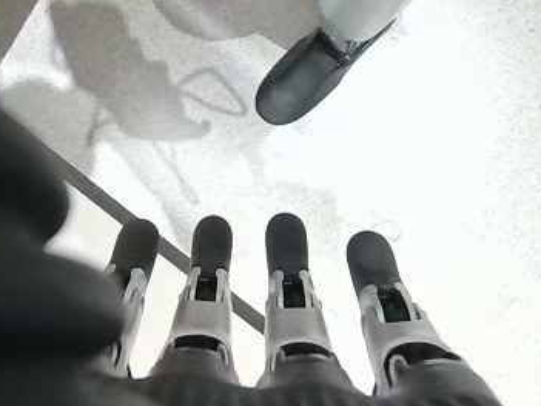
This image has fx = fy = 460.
- est. distance the point at [386, 169] to the point at [540, 148] (mm): 159
- d(the point at [218, 88], the point at [298, 193]) (mm): 148
- the point at [296, 162] depth estimate (mm): 529
- the point at [410, 317] or the point at [540, 148] in front: point at [410, 317]
- the point at [298, 193] depth (from camera) (mm): 530
- depth at the point at [386, 169] (mm): 532
- sensor-to-point at [218, 88] distance (mm): 520
